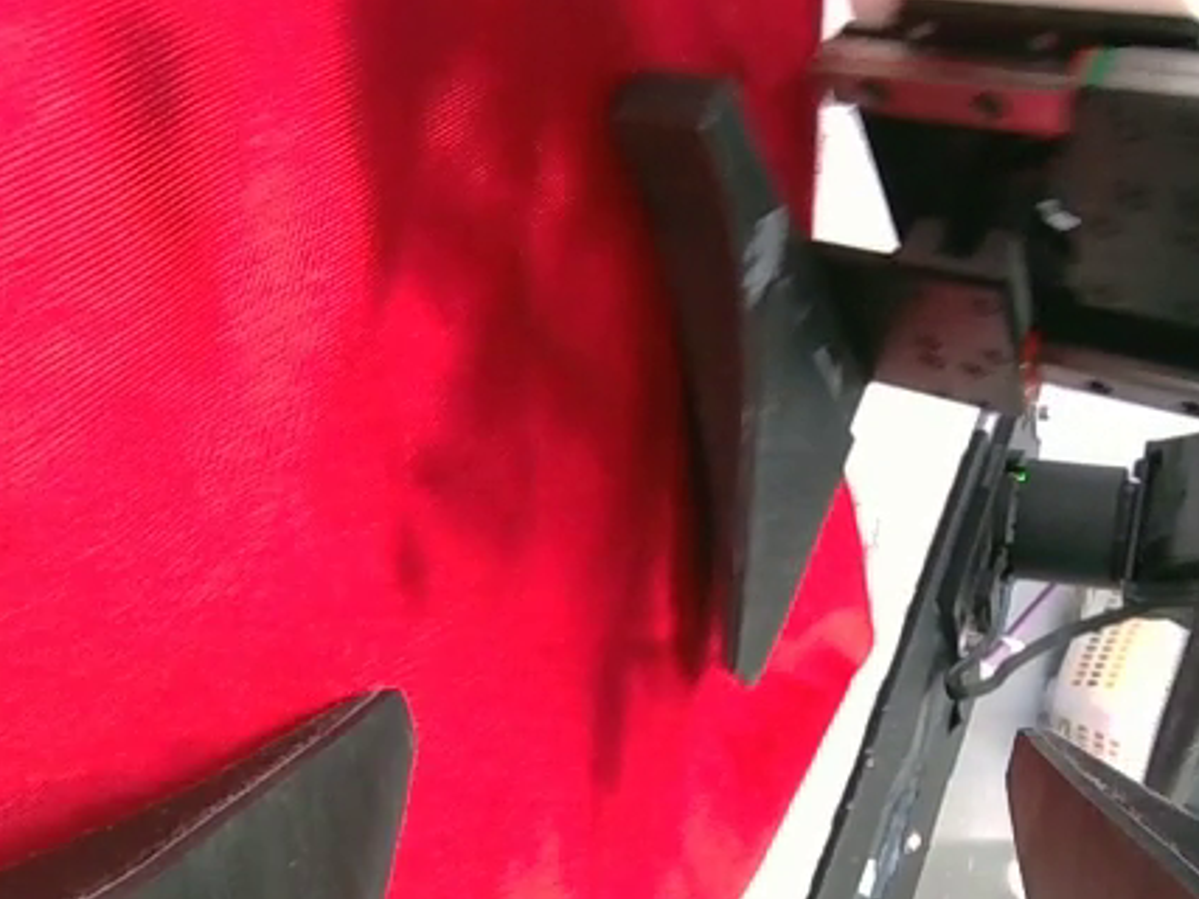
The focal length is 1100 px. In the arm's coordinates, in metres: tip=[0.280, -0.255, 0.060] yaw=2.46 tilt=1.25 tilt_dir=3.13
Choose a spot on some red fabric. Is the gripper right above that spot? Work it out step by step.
Red fabric: at (259, 369)
Spot straight below the gripper: (439, 711)
Offset right in the image ≈ -0.028 m
Offset up in the image ≈ 0.052 m
Image right, in the arm's axes = (cos(yaw), sin(yaw)) = (cos(2.46), sin(2.46)) = (-0.777, 0.630)
Image up, in the arm's axes = (-sin(yaw), cos(yaw)) = (-0.630, -0.777)
Move = offset right · image right + offset up · image up = -0.028 · (-0.777, 0.630) + 0.052 · (-0.630, -0.777) = (-0.011, -0.058) m
Target = tip + move = (0.280, -0.255) + (-0.011, -0.058) = (0.269, -0.313) m
Length of the move = √((-0.011)² + (-0.058)²) = 0.059 m
Lined up (within 0.02 m)? 0.059 ≥ 0.02, so no
